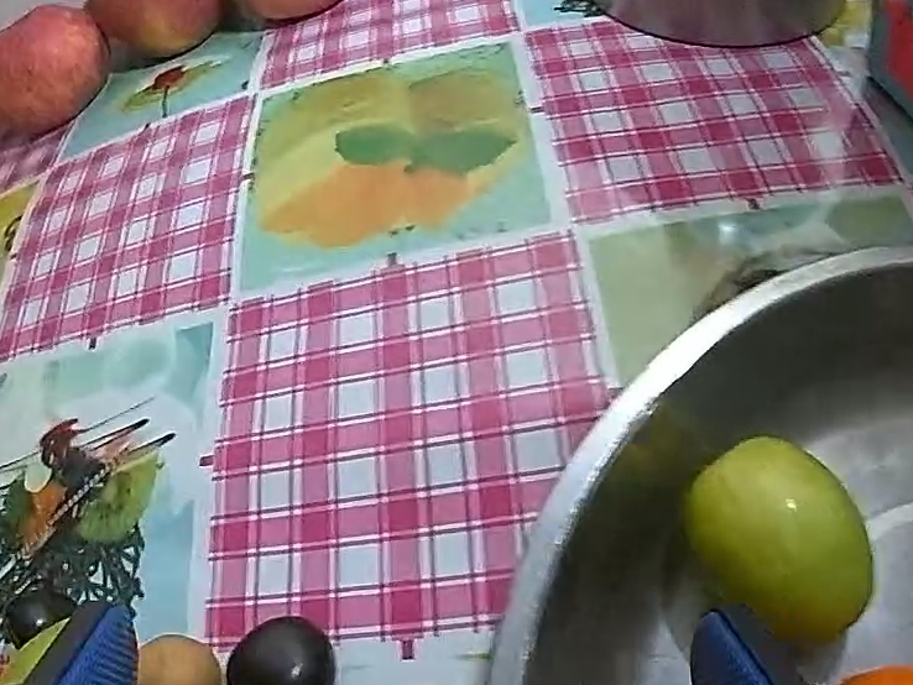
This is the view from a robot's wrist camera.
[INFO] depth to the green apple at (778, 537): 14.6 cm
